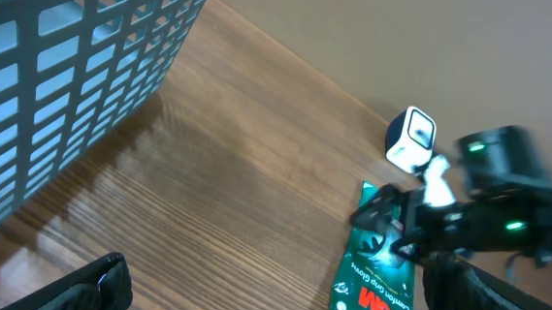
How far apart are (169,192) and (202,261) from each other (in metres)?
0.092

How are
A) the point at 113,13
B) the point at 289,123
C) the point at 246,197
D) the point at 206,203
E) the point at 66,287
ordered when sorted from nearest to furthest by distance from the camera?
the point at 66,287 → the point at 113,13 → the point at 206,203 → the point at 246,197 → the point at 289,123

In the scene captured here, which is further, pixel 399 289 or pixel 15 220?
pixel 399 289

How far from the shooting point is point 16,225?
28.8cm

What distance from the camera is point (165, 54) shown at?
359 millimetres

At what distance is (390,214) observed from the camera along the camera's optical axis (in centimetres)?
38.2

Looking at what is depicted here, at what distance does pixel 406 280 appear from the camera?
1.613ft

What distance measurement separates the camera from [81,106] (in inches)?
9.79

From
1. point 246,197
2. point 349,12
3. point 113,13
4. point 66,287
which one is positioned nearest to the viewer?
point 66,287

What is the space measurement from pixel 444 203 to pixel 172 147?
0.352 m

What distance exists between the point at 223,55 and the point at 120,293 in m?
0.557

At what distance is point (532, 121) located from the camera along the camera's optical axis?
706 millimetres

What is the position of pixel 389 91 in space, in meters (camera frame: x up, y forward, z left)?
(0.153, 0.752, -0.273)

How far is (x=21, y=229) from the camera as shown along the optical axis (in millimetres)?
288

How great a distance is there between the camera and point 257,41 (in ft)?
2.267

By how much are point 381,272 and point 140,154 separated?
0.384m

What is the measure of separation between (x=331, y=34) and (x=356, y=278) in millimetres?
513

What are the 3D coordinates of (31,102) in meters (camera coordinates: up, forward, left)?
(0.031, 0.185, 0.142)

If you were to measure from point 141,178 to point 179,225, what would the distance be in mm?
72

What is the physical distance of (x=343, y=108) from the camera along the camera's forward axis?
71.6 centimetres

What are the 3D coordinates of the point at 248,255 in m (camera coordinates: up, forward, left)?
(-0.124, 0.388, 0.033)

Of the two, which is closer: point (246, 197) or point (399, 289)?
point (246, 197)

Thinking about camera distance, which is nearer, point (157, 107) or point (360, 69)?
point (157, 107)
